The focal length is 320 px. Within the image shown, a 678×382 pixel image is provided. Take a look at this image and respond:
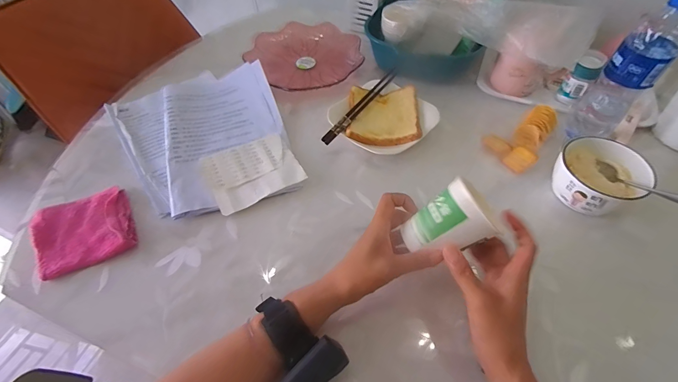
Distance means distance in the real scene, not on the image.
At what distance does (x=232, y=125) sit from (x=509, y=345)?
1.636 feet

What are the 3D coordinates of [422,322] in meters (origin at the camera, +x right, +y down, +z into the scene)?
(0.095, 0.150, 0.370)

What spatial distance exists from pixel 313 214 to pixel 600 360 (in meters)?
0.37

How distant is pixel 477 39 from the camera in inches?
21.23

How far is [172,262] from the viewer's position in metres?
0.42

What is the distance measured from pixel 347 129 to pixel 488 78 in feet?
1.01

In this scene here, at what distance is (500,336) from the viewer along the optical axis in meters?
0.29

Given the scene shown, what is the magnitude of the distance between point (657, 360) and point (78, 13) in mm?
1027

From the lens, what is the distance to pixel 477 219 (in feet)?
1.03

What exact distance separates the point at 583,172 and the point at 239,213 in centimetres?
48.6

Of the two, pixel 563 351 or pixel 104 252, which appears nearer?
pixel 563 351

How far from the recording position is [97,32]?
25.71 inches

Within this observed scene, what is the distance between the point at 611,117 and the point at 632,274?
0.760 ft

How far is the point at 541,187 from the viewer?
1.572ft

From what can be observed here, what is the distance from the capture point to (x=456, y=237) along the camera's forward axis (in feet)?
1.07

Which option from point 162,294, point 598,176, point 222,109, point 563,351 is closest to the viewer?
point 563,351

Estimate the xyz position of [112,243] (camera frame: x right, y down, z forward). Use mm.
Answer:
(-295, 69, 423)

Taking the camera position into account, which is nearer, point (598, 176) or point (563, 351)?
point (563, 351)

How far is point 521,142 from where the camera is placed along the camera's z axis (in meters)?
0.52

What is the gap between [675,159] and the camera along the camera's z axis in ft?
1.62

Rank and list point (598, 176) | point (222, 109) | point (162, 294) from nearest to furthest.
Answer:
point (162, 294), point (598, 176), point (222, 109)

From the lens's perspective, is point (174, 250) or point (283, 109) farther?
point (283, 109)

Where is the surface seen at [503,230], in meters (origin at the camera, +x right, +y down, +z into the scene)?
(0.176, 0.042, 0.347)
